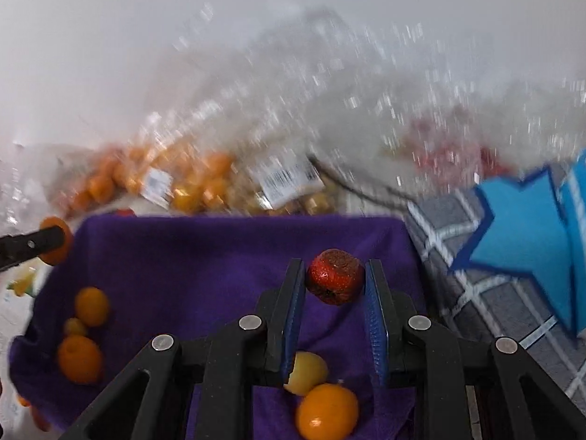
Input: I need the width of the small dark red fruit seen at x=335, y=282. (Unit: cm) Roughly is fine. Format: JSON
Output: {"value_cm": 2}
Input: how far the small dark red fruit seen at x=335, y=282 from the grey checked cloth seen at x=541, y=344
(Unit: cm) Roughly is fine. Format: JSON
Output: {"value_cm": 13}
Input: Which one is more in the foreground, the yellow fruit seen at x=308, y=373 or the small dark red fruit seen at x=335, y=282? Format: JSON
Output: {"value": "small dark red fruit"}
